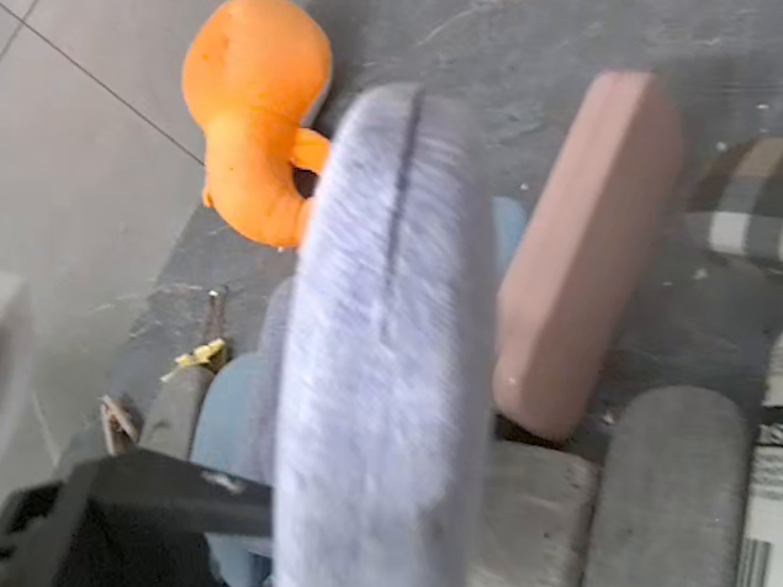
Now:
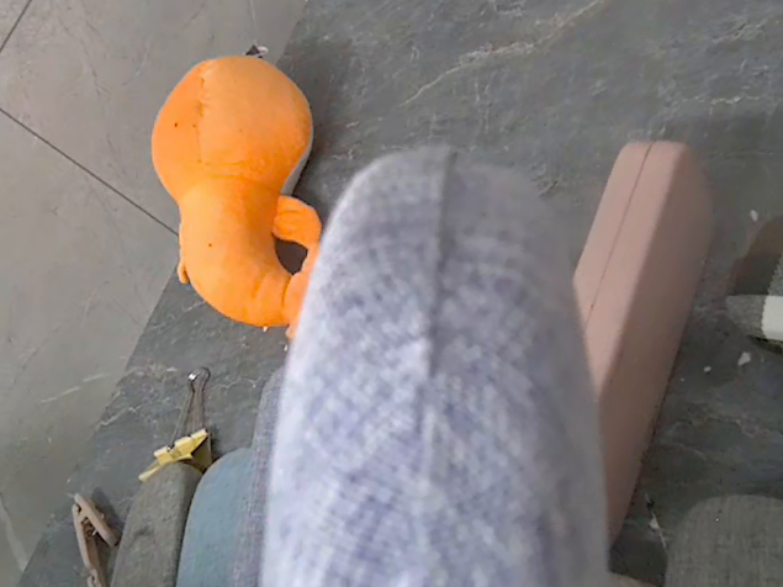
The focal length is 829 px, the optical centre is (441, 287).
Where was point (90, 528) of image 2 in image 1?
[116, 425]
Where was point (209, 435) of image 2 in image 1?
[225, 343]
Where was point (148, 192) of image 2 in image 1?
[180, 126]
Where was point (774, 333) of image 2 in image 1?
[721, 245]
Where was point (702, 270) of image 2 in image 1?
[669, 195]
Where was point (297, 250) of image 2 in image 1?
[311, 176]
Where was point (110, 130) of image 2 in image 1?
[147, 64]
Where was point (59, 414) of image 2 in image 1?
[94, 328]
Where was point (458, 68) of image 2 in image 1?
[469, 12]
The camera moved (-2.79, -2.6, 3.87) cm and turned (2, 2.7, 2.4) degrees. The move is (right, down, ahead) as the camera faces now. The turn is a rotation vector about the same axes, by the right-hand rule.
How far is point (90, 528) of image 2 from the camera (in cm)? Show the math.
Match in image 1: (116, 425)
Lens distortion: small, but non-square pixels can throw off triangulation
Depth ≈ 58.8 cm
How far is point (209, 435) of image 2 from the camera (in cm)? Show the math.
Match in image 1: (225, 343)
Lens distortion: small, but non-square pixels can throw off triangulation
Depth ≈ 55.8 cm
